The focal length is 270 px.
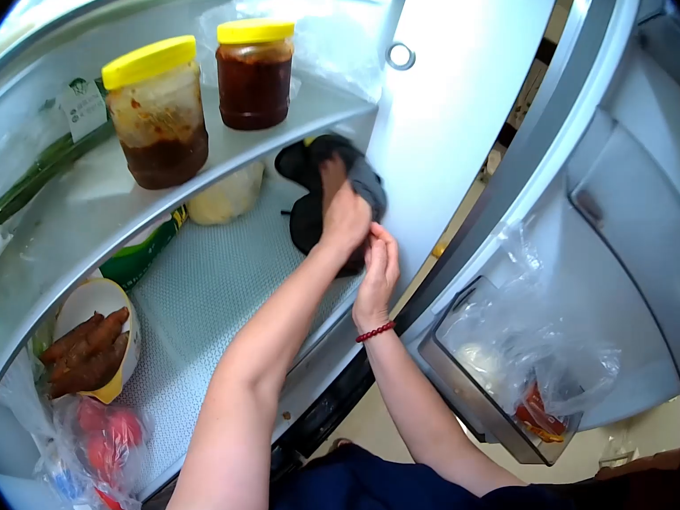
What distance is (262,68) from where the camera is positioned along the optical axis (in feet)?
0.608

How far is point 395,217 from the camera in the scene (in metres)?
0.424

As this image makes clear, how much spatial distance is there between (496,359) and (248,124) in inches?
14.88

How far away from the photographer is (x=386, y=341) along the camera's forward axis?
13.75 inches

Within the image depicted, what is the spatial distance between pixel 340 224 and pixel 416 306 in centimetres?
25.2

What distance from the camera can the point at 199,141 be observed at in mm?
174

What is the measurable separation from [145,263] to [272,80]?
1.139 ft

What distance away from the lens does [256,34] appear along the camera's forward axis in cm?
15.9

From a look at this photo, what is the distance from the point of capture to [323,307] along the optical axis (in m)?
0.421

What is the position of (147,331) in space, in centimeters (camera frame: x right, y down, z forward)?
(-30.5, 12.0, 34.3)

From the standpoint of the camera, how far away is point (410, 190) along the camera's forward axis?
0.375 m

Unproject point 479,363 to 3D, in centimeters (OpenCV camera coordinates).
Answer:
(17.0, 13.2, 28.5)

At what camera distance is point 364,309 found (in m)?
0.355

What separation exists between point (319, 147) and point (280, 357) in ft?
0.969

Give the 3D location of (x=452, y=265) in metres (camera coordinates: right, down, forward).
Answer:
(0.171, 0.016, 0.391)

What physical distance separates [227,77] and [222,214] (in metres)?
0.301

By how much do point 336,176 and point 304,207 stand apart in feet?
0.336

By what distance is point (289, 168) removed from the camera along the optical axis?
1.522 ft
